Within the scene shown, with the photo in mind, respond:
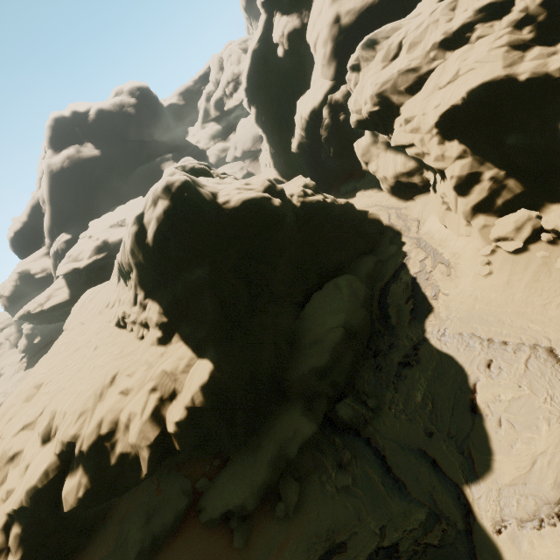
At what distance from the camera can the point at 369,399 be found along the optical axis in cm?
1125

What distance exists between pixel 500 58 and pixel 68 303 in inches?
2166

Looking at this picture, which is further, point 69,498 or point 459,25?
point 459,25

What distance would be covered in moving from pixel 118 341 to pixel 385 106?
19.8 m

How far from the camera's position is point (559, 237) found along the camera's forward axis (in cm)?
1112

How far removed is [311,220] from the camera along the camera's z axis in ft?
53.8

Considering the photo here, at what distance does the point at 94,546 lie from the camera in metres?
11.9

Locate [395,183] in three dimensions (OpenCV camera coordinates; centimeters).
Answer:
(976, -814, 2358)

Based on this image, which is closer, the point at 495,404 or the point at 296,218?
the point at 495,404

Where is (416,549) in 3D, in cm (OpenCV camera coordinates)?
(367, 722, 751)

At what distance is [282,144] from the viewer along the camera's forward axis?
38.8m

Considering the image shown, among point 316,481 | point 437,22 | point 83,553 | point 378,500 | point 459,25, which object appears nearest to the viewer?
point 378,500

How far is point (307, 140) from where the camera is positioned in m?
33.3

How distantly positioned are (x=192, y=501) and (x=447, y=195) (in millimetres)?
18450

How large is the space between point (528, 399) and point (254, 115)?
138 ft

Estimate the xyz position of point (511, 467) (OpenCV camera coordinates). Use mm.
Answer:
(6335, 5137, 7664)

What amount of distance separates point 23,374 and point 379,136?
82.6 m

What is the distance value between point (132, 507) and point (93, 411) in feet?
15.7

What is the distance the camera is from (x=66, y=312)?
157 ft

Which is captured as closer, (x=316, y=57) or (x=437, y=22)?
(x=437, y=22)

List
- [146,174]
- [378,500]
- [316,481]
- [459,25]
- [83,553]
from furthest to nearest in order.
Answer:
[146,174] → [459,25] → [83,553] → [316,481] → [378,500]

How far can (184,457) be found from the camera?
1184cm

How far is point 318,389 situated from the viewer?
12055mm
